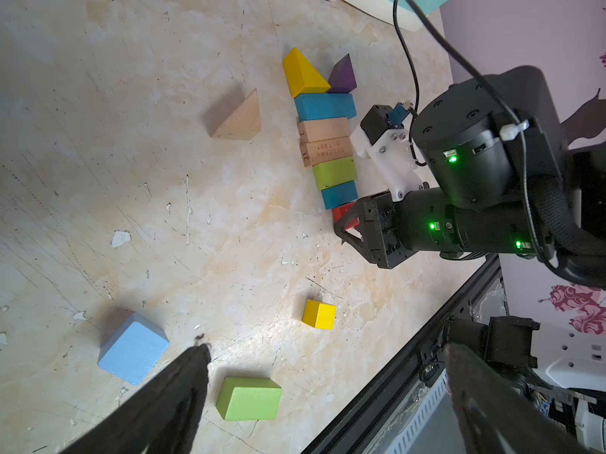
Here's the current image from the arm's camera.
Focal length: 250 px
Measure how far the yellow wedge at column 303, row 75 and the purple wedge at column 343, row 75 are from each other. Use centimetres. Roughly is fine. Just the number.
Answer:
7
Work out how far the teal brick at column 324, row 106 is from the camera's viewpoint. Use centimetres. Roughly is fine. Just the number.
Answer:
31
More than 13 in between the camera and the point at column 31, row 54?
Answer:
no
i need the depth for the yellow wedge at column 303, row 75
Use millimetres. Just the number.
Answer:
278
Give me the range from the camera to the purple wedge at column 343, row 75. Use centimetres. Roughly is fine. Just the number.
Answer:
31
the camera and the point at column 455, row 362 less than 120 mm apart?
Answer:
yes
